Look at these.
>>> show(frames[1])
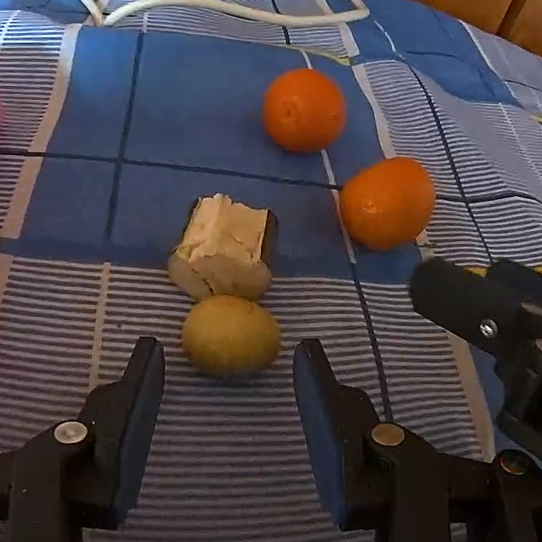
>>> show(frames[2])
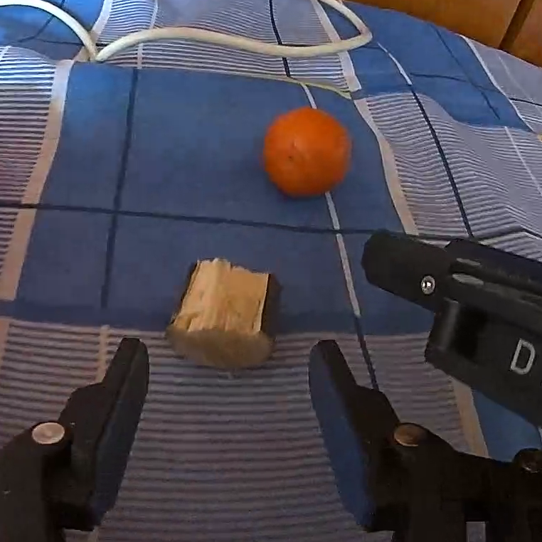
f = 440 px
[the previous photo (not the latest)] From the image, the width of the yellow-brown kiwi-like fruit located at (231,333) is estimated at 3 centimeters.
